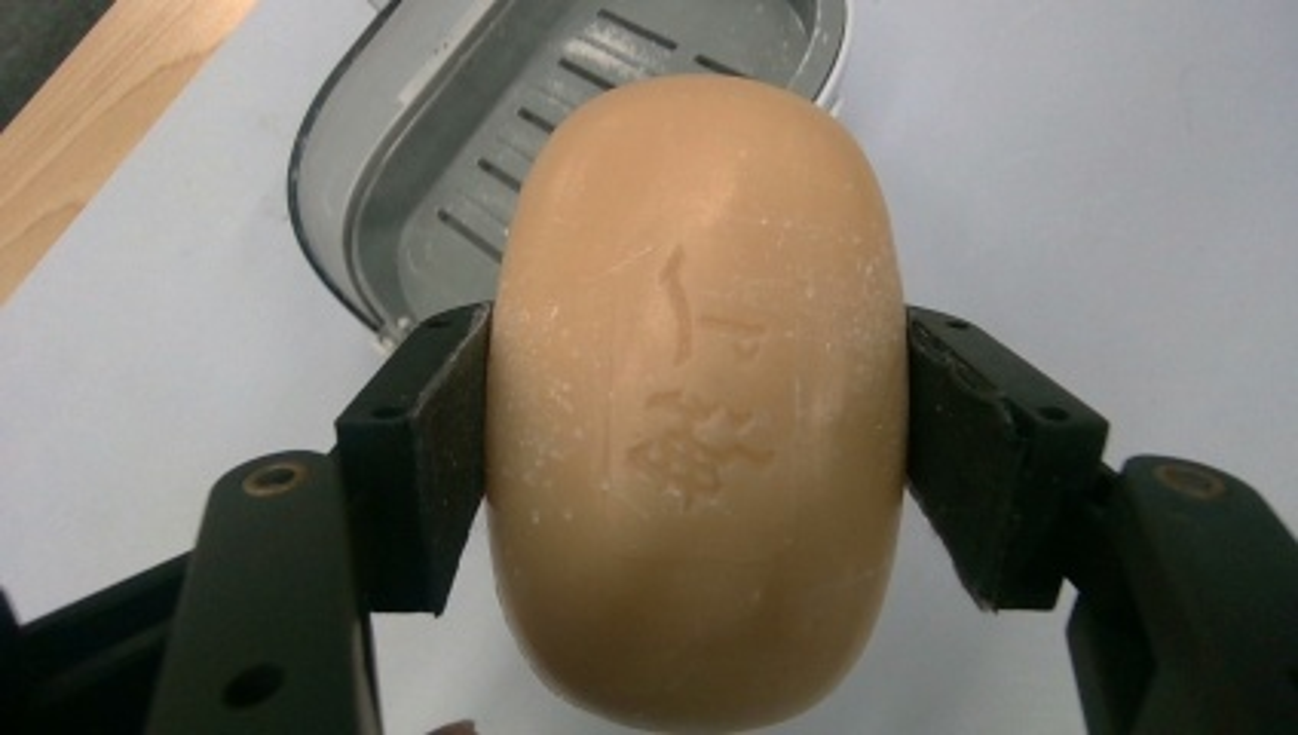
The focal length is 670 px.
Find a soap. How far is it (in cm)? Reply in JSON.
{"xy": [696, 369], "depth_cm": 7.5}
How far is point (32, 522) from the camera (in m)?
0.192
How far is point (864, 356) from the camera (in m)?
0.082
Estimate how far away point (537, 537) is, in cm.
8.0
